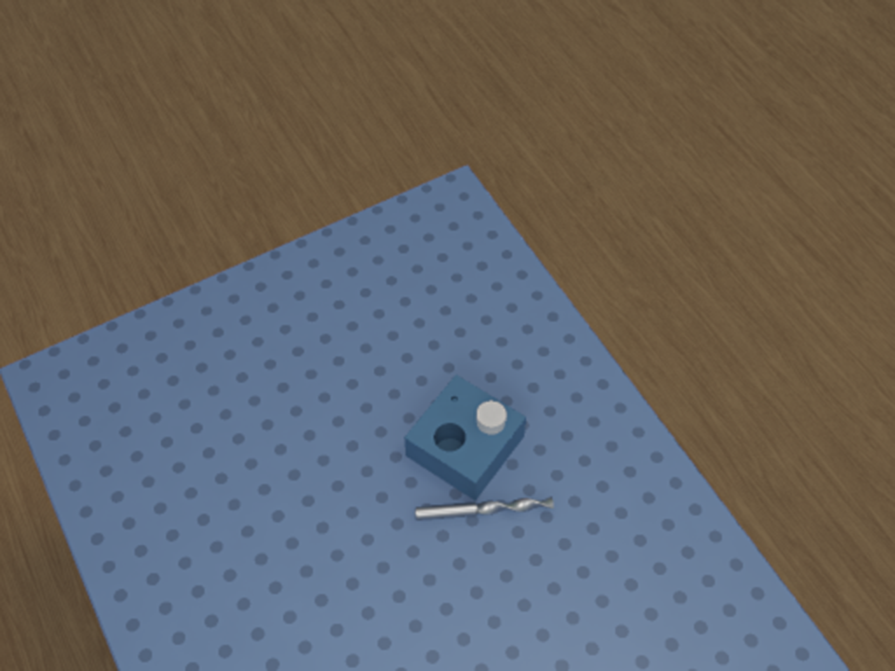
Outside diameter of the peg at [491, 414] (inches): 1.1
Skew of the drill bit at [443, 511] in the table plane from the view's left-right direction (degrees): 5
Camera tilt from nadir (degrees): 33
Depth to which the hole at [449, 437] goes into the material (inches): 1.2
